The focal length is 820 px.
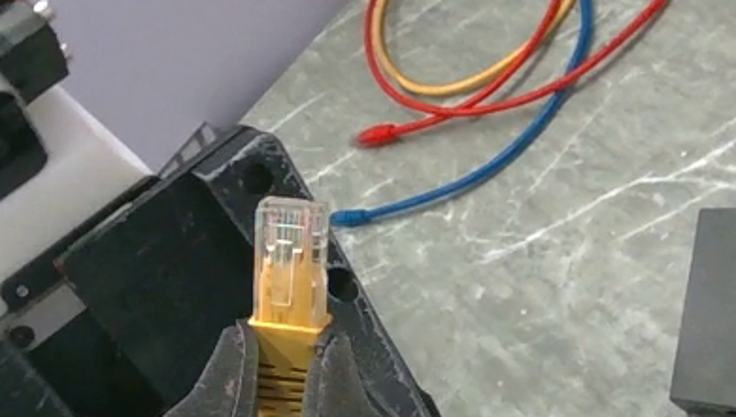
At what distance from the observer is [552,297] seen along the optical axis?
0.480 meters

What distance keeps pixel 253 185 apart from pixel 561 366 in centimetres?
30.8

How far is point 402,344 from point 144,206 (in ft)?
1.177

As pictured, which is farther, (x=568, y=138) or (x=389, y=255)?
(x=389, y=255)

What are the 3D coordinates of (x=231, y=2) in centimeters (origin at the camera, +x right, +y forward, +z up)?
(-11.9, 71.1, 17.7)

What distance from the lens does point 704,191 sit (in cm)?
45.1

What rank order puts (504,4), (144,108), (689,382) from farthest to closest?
(144,108)
(504,4)
(689,382)

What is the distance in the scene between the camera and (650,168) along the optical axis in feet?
1.566

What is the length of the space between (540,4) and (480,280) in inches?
8.11

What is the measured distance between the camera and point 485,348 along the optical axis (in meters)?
0.493

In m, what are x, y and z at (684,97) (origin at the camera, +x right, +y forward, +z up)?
(0.182, 0.486, 0.064)

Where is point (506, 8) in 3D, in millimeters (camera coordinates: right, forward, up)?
(99, 604, 144)

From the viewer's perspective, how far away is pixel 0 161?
17.8cm

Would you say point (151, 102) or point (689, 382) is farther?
point (151, 102)

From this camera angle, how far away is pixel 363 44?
2.254 feet

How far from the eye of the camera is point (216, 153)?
20.2cm

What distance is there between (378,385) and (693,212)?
0.316 metres

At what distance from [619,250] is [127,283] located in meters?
0.341

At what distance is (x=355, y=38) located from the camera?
2.290 feet

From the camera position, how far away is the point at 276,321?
0.444ft

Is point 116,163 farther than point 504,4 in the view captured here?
No

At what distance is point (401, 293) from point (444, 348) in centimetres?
5.6

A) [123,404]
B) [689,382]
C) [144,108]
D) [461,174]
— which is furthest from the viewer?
[144,108]
